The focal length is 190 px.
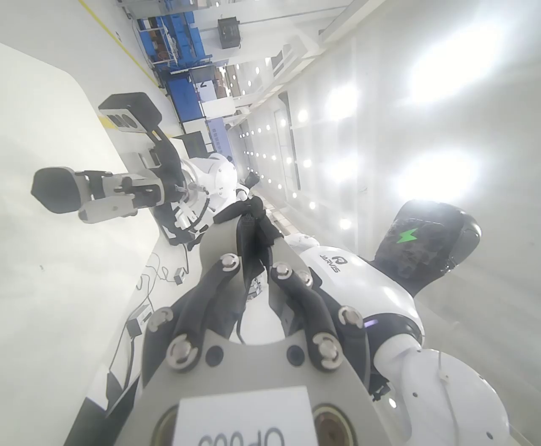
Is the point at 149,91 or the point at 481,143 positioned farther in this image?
the point at 149,91

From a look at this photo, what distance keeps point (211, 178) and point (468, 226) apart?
1.969ft

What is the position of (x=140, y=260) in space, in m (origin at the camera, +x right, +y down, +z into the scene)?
(-0.395, 0.129, 0.623)

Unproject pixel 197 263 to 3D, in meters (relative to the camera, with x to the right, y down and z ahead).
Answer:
(-1.108, 0.741, 3.328)

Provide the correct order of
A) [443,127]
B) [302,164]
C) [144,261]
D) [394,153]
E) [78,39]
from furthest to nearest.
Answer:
1. [302,164]
2. [394,153]
3. [443,127]
4. [78,39]
5. [144,261]

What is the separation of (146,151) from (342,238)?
5270 millimetres

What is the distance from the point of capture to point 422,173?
139.65 inches

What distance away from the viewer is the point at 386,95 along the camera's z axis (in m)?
3.78

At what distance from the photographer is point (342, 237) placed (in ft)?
18.55

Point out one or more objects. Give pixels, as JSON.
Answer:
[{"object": "black zip tie", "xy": [251, 237]}]

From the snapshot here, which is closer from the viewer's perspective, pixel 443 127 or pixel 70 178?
pixel 70 178

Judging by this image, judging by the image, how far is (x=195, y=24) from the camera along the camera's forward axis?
4.85m

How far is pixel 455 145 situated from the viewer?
307.4cm

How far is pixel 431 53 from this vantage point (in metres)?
3.09

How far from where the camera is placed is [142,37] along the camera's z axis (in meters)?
4.59

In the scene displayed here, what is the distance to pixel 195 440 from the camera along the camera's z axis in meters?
0.04

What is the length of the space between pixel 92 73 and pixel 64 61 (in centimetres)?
45.7

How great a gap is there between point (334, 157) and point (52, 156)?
18.558 feet
